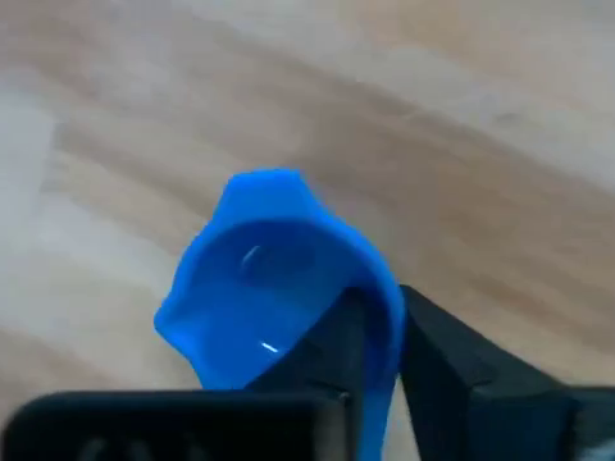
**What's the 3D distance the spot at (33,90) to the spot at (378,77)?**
94 mm

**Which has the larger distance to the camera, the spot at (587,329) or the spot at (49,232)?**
the spot at (49,232)

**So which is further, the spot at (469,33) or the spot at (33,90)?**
the spot at (33,90)

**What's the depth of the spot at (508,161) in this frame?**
97 mm

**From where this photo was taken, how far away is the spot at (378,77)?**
99 mm

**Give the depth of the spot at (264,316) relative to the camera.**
111 mm

